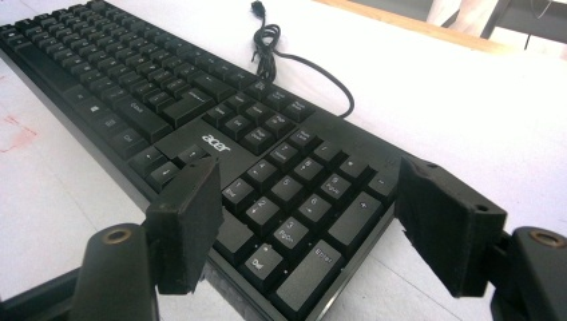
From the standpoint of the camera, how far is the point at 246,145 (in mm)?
186

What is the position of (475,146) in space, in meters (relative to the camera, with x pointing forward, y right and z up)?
(0.223, 0.148, 0.010)

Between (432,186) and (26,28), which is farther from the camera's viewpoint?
(26,28)

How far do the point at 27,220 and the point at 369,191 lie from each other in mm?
198

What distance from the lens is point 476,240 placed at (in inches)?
2.73

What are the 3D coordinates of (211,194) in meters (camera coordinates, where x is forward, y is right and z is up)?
(0.090, -0.022, -0.011)

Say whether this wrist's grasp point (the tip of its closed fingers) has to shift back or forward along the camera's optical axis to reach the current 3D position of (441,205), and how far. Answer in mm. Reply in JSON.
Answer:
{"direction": "back", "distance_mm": 34}

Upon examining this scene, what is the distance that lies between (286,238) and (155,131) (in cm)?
11.5

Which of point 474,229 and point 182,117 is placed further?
point 182,117

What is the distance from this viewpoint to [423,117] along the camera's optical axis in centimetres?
24.6

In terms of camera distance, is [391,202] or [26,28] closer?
[391,202]

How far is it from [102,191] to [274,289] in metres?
0.128

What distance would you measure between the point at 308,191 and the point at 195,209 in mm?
95

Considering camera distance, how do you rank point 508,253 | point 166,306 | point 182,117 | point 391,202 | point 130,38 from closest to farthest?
point 508,253
point 166,306
point 391,202
point 182,117
point 130,38

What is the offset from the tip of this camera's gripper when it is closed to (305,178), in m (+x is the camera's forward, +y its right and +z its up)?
(0.052, 0.004, -0.004)

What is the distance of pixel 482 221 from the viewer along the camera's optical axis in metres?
0.068

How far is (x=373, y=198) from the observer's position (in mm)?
156

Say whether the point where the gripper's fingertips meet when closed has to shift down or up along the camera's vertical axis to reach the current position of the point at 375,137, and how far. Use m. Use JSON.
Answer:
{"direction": "up", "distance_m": 0.022}

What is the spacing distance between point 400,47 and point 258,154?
253 mm

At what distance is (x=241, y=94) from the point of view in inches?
8.59

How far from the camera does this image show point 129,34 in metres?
0.292

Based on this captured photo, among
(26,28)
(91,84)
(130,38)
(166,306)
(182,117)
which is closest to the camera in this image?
(166,306)

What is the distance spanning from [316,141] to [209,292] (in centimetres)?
10.6

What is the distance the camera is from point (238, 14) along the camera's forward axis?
39.0 cm

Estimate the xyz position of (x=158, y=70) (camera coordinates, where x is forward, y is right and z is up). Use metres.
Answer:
(0.243, -0.104, 0.075)

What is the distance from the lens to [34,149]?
0.681 ft

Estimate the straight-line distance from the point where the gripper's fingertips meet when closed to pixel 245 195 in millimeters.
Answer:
55
